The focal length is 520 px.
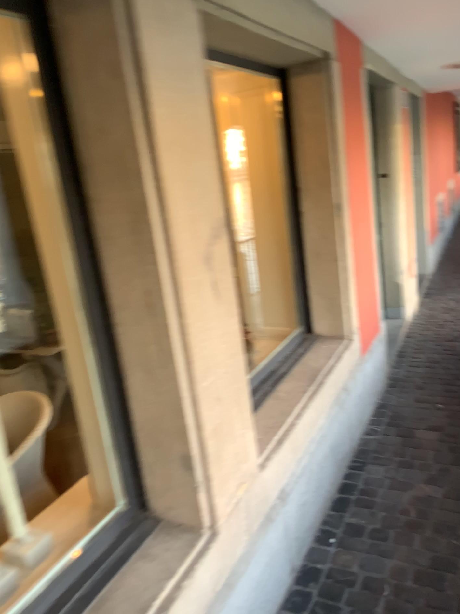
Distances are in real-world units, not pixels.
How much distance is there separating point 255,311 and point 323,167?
3.00ft

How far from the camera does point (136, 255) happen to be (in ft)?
4.10

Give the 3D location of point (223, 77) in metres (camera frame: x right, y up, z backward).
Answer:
(-0.03, 1.14, -2.57)

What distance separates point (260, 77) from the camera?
2.52 meters

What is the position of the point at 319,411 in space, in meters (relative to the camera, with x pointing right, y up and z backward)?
(0.39, -0.45, -2.24)

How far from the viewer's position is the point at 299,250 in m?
2.70

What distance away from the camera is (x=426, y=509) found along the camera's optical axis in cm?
213

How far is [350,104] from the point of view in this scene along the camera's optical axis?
2.83 meters

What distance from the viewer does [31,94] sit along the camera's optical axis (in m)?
1.23

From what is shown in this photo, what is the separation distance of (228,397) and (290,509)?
0.65m

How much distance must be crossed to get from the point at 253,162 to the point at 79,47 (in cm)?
168

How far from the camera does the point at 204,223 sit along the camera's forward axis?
138cm

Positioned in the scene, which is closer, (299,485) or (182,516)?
(182,516)

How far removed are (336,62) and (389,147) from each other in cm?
186

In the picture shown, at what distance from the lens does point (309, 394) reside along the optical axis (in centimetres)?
218

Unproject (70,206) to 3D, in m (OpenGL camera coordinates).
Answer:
(-0.39, 0.25, -1.27)

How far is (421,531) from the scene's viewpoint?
202 cm

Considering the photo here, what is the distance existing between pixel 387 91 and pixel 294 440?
325cm

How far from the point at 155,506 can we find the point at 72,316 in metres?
0.59

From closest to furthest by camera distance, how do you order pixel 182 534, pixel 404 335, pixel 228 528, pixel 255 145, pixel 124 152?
pixel 124 152, pixel 182 534, pixel 228 528, pixel 255 145, pixel 404 335

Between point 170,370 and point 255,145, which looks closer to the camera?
point 170,370

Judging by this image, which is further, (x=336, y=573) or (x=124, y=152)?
(x=336, y=573)

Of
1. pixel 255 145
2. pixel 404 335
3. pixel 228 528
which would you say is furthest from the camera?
pixel 404 335
